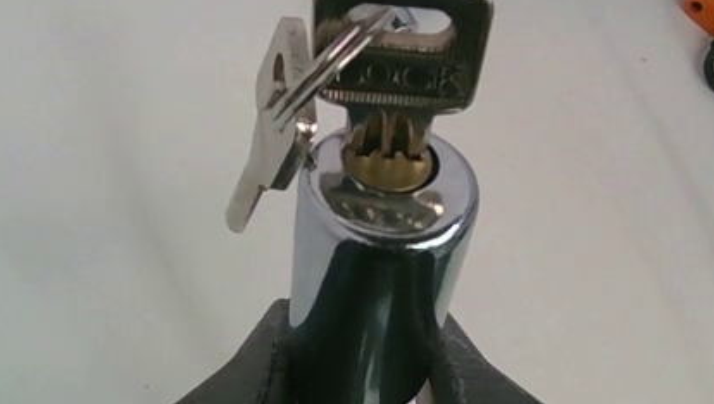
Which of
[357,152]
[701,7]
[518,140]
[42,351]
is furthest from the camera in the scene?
[701,7]

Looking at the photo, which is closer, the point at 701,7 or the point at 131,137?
the point at 131,137

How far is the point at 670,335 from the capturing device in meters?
0.37

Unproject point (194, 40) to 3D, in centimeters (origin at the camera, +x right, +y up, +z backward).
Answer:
(-7.6, 7.5, -34.8)

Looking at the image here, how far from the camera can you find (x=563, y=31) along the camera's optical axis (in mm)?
434

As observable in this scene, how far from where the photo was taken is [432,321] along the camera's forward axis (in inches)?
4.01

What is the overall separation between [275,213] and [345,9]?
24.9 cm

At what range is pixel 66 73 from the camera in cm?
32.1

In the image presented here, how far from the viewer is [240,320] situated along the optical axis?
0.980 ft

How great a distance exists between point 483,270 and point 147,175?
15.7 cm

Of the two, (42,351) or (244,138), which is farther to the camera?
(244,138)

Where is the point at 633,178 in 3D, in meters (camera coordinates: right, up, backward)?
(0.152, 0.013, -0.404)

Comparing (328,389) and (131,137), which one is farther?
(131,137)

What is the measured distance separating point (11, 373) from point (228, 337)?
7.9 cm

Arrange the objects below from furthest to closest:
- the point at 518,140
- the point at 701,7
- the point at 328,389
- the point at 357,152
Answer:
the point at 701,7
the point at 518,140
the point at 328,389
the point at 357,152

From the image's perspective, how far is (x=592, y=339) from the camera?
1.150ft

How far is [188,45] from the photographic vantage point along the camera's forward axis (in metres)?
0.35

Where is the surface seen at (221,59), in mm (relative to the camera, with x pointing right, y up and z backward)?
(-63, 66, -349)

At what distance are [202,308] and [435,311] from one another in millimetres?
211

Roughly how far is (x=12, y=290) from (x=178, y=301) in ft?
0.20

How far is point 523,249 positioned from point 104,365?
0.20 meters

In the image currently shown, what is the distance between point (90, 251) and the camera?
291 mm

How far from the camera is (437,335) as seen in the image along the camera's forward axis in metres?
0.11
